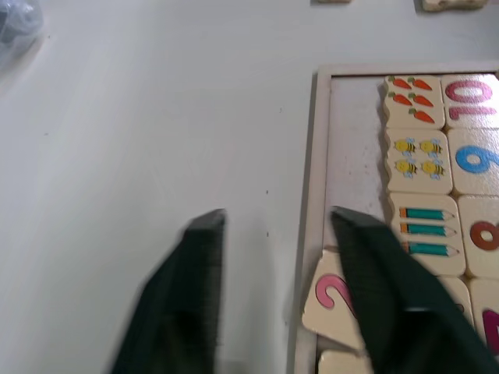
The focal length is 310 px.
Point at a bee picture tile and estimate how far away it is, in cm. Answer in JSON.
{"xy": [418, 164], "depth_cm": 14.6}
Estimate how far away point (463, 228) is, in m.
0.128
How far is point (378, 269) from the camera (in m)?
0.066
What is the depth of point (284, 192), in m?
0.157
